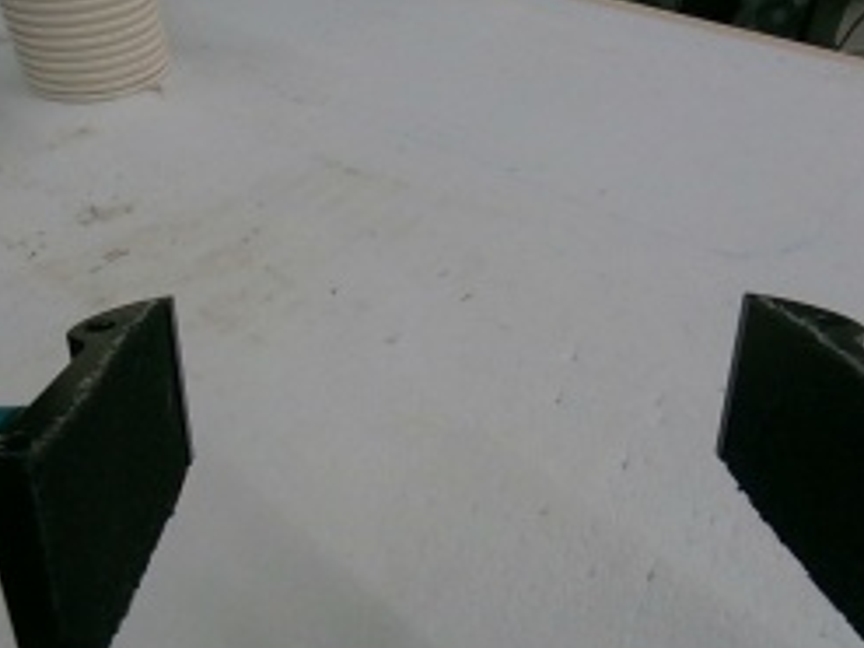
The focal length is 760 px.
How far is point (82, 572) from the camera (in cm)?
7.9
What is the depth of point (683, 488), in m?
0.194
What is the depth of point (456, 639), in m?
0.166
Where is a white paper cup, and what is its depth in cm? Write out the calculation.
Pixel: (78, 8)
Endpoints: (12, 33), (162, 33)
Apparent span = 162 - 12 = 150 px
True span ≈ 6.8 cm
Depth = focal length · true span / apparent span = 760 · 6.8 / 150 = 34.5 cm
